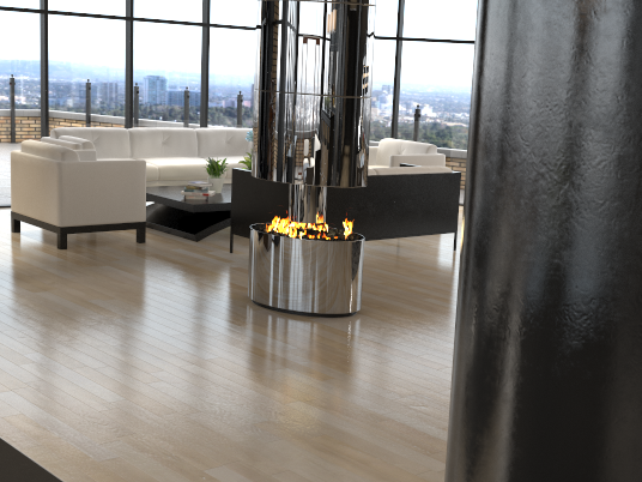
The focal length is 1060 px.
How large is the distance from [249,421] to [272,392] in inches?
18.2

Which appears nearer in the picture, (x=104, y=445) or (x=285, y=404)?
(x=104, y=445)

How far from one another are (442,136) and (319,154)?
6625 millimetres

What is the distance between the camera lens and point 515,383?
2.14 m

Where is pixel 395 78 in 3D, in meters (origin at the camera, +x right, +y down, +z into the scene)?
(0.96, -2.07, 13.55)

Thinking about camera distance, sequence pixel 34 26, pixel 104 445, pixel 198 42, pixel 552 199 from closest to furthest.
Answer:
1. pixel 552 199
2. pixel 104 445
3. pixel 34 26
4. pixel 198 42

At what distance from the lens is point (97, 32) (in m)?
11.8

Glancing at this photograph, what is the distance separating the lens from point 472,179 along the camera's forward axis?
2.22m

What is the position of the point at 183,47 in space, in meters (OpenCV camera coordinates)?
(-1.57, -2.23, 12.49)

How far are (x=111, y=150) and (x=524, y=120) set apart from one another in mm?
10003

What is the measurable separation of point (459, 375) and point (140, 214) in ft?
24.9

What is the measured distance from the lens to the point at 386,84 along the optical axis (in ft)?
44.9

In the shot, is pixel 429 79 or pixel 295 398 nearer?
pixel 295 398

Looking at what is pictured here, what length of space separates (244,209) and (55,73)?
357 centimetres

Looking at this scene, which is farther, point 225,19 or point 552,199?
point 225,19

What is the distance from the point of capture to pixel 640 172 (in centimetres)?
197

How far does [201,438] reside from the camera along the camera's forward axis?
4838mm

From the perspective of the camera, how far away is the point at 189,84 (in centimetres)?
1261

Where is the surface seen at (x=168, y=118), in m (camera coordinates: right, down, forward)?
(-1.76, -1.42, 12.51)

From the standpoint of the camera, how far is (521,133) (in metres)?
2.08

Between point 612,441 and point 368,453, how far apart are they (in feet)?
8.93

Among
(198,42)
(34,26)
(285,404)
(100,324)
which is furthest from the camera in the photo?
(198,42)

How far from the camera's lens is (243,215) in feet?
30.2
